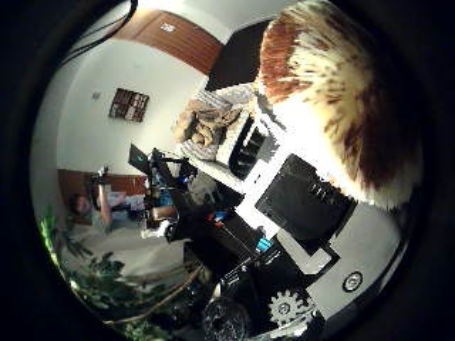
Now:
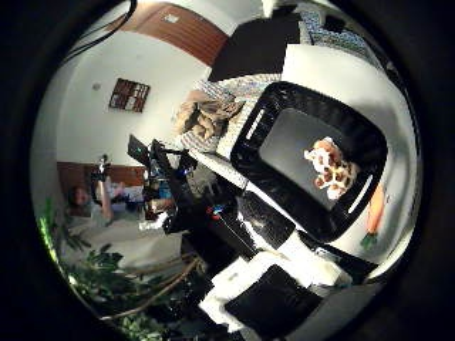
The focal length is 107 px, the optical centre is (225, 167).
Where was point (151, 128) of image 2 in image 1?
[151, 138]
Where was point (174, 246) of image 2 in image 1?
[176, 254]
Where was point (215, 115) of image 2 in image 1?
[213, 124]
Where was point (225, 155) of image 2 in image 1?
[224, 162]
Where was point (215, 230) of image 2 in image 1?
[217, 237]
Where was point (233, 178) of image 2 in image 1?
[233, 184]
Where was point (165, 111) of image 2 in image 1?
[164, 121]
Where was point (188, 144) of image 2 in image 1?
[188, 152]
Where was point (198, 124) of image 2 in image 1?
[197, 132]
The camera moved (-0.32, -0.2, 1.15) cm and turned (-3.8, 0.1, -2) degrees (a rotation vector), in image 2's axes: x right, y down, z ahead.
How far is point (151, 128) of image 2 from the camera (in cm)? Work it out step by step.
Same point in image 1: (151, 138)
Lens distortion: too large to triangulate
Estimated depth ≈ 182.2 cm
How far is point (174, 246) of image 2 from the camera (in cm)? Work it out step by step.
Same point in image 1: (176, 254)
Lens distortion: too large to triangulate
Estimated depth ≈ 169.5 cm
